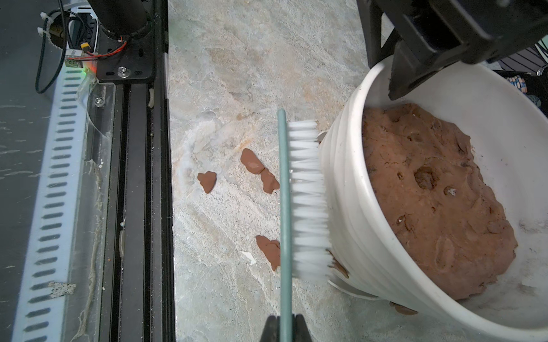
Which is further off, the brown soil mound at [435, 206] or the brush at [305, 198]? The brown soil mound
I'm wondering how far point [312, 18] is from point [488, 157]. No need to be exact. About 30 cm
What depth would a depth sensor at the camera report for point [357, 91]? No need to be exact. About 13 cm
closest to cam between point [488, 157] and point [257, 193]? Point [488, 157]
i need the depth for point [397, 129]
No need to be exact. About 18 cm
